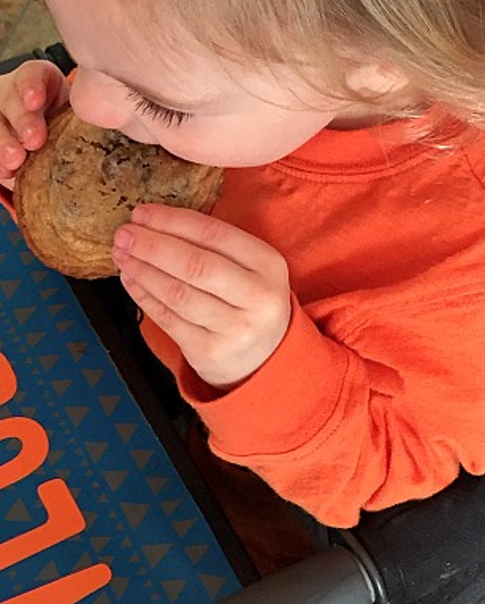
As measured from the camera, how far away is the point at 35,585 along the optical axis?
66 cm

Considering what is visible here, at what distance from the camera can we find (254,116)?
2.06 feet

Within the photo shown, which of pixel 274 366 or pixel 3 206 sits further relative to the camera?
pixel 3 206

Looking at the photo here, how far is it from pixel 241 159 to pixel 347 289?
108mm

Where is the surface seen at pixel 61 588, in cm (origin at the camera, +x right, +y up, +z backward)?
(-10, -15, -66)

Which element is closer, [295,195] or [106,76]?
[106,76]

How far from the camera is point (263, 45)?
0.58 metres

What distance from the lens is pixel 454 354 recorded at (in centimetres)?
67

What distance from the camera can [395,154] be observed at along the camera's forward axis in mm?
707

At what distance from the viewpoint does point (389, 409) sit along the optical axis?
0.69m

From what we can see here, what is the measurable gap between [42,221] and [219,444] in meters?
0.16

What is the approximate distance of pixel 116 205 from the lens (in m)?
0.69

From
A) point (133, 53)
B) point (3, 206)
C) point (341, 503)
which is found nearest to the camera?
point (133, 53)

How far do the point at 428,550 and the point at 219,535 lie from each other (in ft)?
0.38

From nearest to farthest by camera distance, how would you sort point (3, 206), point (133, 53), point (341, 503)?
point (133, 53) → point (341, 503) → point (3, 206)

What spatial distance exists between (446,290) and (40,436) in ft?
0.82

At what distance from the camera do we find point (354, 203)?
72cm

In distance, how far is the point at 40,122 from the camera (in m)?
0.75

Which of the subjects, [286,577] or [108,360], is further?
[108,360]

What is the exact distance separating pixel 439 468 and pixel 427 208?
0.47ft

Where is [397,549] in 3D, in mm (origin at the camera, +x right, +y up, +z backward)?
(78, -125, -636)

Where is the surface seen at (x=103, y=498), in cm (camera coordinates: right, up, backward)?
(-8, -11, -70)

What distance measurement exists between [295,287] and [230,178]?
9cm
